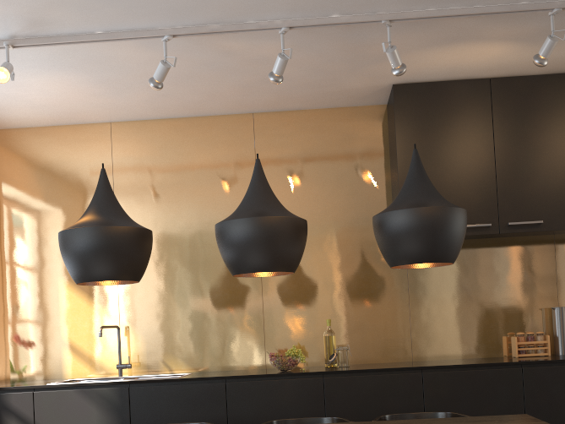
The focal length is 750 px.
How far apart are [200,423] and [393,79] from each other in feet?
8.51

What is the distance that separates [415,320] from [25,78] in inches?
121

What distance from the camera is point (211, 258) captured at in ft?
18.2

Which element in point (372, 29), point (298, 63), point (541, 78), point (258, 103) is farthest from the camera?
point (258, 103)

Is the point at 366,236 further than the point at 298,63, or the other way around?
the point at 366,236

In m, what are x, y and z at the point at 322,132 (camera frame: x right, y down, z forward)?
(0.29, -0.58, 5.64)

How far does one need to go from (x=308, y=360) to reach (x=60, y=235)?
261cm

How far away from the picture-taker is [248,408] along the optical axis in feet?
15.3

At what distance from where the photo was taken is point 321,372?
15.3 ft

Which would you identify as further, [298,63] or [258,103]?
[258,103]

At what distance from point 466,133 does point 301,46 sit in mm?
1360

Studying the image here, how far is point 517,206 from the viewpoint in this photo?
500 centimetres

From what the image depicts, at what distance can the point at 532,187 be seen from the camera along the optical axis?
5.02 m

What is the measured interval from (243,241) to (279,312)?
2.39 metres

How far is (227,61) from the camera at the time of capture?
182 inches

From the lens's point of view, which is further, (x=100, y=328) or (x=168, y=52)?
(x=100, y=328)

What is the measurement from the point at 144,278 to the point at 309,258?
4.04ft

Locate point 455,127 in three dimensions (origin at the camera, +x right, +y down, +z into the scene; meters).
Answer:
(1.16, -0.56, 5.11)

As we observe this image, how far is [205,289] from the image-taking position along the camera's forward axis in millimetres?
5507

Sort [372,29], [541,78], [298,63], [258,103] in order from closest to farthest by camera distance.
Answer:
1. [372,29]
2. [298,63]
3. [541,78]
4. [258,103]

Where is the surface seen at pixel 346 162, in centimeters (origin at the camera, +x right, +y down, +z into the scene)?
(47, -36, 560)

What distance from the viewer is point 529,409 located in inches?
180

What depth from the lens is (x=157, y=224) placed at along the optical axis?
561cm
